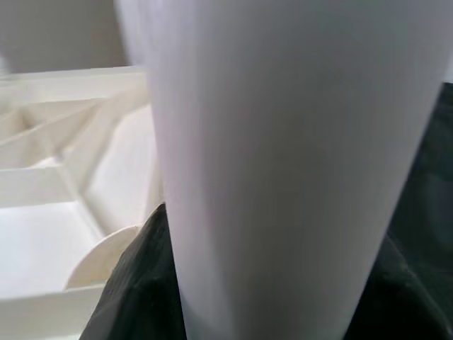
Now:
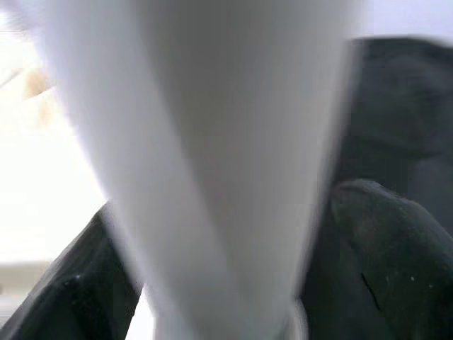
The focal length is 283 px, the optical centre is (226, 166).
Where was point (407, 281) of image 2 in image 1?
on the gripper
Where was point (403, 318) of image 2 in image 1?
on the gripper
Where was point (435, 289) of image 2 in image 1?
on the gripper
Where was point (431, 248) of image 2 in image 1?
on the gripper
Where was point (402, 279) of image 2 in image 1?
on the gripper
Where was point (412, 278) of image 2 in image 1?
on the gripper
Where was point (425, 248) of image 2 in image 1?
on the gripper
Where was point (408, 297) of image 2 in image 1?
on the gripper
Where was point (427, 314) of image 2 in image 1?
on the gripper
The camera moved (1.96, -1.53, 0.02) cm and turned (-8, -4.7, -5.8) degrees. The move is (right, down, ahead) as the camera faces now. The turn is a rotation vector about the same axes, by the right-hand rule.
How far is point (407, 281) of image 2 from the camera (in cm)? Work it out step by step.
Same point in image 1: it moves with the camera, so can't triangulate
Estimated depth ≈ 6.1 cm
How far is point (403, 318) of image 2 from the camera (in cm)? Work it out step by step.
Same point in image 1: it moves with the camera, so can't triangulate
Estimated depth ≈ 6.2 cm
